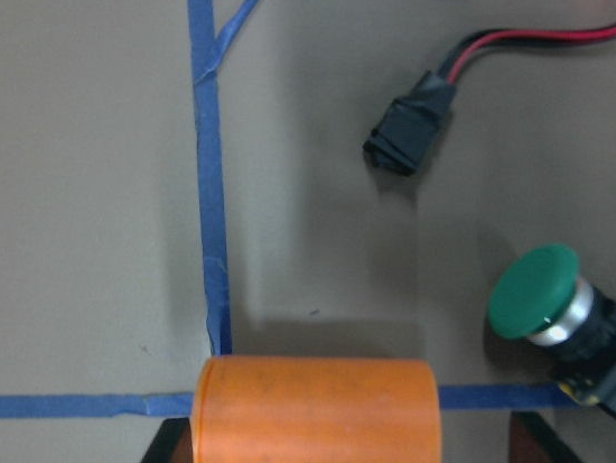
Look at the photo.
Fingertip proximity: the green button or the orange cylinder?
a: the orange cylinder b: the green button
a
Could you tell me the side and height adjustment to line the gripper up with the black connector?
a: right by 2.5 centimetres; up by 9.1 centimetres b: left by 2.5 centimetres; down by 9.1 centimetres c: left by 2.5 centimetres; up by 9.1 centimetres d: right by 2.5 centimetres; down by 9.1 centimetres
a
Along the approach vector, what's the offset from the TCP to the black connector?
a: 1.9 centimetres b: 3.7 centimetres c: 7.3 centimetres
b
